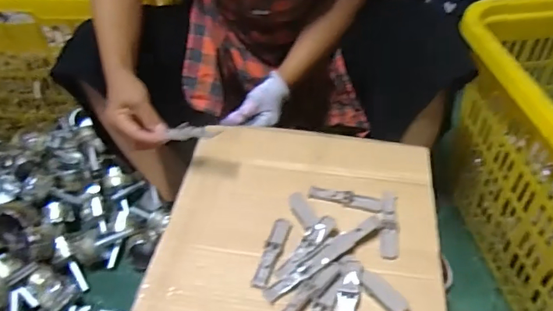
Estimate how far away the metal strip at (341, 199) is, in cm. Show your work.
Endpoints: (309, 189), (381, 207)
Real span: about 9.9 cm
Span in pixels = sqrt((381 - 309)^2 + (207 - 189)^2) = 74 px
Focal length: about 460 px
Depth = focal length * real span / span in pixels = 460 * 9.9 / 74 = 61.5 cm
